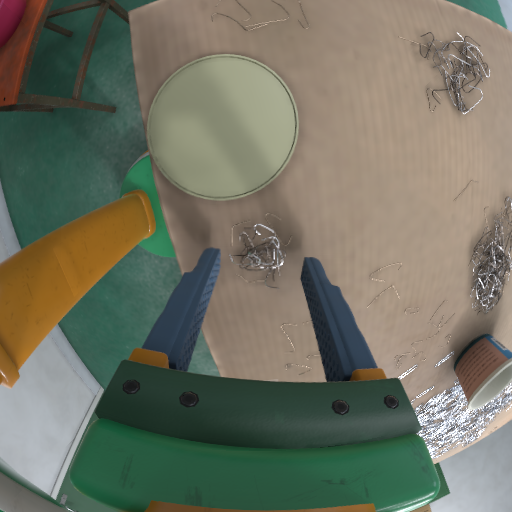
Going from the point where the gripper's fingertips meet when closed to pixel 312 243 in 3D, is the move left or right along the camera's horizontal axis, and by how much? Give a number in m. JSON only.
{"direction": "right", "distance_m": 0.037}

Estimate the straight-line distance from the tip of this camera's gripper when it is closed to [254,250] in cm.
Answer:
1.6

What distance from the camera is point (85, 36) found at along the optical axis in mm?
592

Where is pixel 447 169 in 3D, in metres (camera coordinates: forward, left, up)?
(0.149, -0.153, 0.069)

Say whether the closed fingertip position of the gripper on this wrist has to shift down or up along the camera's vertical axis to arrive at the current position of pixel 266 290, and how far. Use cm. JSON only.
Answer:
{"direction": "down", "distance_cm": 2.2}

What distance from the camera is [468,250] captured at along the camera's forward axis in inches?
7.00

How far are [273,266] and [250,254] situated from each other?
18 mm

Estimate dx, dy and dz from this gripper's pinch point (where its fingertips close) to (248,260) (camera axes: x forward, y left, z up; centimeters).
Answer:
(1.6, 0.9, 0.2)

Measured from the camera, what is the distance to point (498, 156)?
138 millimetres

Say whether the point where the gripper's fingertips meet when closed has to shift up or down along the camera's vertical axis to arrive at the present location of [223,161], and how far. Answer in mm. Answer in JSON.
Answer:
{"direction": "up", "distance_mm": 67}

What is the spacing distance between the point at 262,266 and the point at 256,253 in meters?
0.011

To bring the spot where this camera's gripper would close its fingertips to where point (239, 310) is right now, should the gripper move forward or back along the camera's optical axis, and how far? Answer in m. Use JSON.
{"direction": "forward", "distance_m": 0.035}

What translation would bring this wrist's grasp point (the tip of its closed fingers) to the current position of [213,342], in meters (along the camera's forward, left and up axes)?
(0.051, 0.043, -0.075)

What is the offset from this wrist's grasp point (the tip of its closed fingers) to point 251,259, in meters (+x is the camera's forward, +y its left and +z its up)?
(0.003, 0.007, 0.003)

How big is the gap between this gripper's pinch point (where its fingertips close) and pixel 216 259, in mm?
33

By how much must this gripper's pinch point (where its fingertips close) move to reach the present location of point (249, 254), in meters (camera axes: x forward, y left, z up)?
(0.013, 0.008, 0.006)

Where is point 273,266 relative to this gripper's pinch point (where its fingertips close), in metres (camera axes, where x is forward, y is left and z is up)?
(0.006, -0.009, -0.002)

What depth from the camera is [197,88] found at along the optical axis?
0.432 ft
